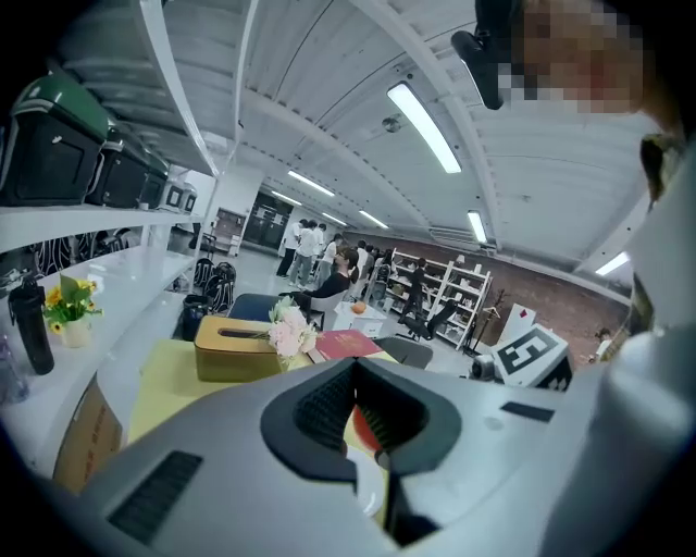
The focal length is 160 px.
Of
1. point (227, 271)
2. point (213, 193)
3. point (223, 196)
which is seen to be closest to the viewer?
point (213, 193)

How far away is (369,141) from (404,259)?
12.140 ft

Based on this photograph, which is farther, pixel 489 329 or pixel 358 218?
pixel 358 218

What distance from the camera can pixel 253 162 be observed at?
3616 mm

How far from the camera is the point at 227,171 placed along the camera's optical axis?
3580 mm

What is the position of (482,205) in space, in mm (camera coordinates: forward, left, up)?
(2358, -2386, 1306)

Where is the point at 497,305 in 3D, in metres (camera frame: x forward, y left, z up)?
(3.049, -3.433, -0.654)

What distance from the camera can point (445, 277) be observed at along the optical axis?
388.2cm

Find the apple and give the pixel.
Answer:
[364,425]

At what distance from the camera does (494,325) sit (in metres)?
3.02

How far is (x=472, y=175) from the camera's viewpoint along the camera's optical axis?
1.83m

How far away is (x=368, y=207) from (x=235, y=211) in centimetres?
399.7

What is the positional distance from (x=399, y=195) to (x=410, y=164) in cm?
108.5

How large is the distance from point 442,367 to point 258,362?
9.751ft

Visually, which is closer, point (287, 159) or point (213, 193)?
point (213, 193)

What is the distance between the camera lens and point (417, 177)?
100.45 inches

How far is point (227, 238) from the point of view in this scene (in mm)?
4159

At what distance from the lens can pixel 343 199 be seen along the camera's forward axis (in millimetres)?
4639
